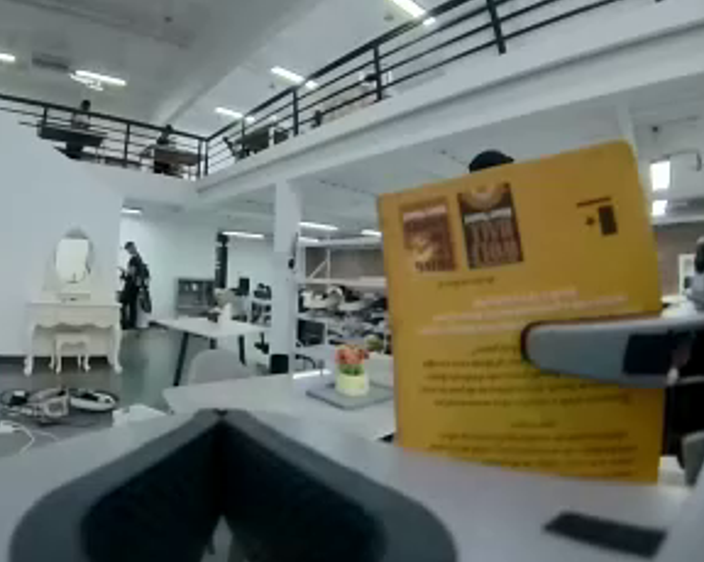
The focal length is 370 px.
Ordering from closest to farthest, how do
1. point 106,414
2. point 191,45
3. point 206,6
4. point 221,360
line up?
point 221,360 < point 106,414 < point 206,6 < point 191,45

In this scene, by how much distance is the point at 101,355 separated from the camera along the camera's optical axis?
355.1 centimetres

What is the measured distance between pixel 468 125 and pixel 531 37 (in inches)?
36.35

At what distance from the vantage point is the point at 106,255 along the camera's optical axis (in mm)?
3476

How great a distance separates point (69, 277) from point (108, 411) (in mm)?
1989

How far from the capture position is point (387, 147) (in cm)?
338.5

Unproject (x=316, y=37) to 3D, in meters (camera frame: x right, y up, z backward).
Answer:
(-0.400, 4.403, -5.922)

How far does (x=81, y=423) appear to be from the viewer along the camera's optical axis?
2.060m

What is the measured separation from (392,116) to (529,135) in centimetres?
116.9

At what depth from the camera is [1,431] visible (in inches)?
61.91

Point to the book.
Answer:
(521, 313)

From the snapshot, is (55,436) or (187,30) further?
(187,30)

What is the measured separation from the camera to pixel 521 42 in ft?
8.868

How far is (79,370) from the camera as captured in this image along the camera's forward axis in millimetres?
3083

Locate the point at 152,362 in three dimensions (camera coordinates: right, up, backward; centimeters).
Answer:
(-228.2, -104.5, -390.2)

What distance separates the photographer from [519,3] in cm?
269.4

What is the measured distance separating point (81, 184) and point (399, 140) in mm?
3373

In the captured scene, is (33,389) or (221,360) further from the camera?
(33,389)
